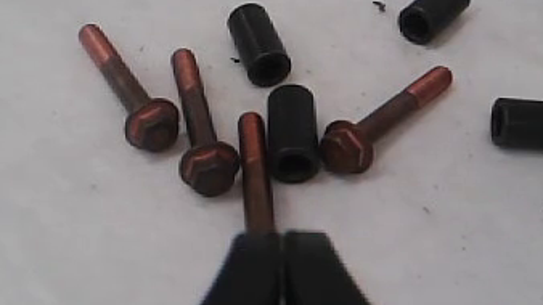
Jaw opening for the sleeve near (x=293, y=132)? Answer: 1.7 centimetres
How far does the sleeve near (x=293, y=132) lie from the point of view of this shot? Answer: 26.6 centimetres
